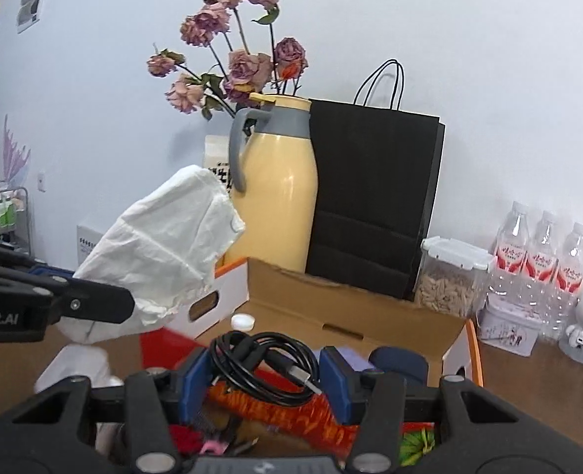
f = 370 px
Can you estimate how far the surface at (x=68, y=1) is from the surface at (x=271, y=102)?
I'd say 56.0 inches.
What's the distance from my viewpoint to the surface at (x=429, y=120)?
It's 21.0 inches away.
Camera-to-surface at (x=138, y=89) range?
It's roughly 39.8 inches from the lens.
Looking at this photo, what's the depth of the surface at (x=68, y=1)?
Maybe 45.8 inches.
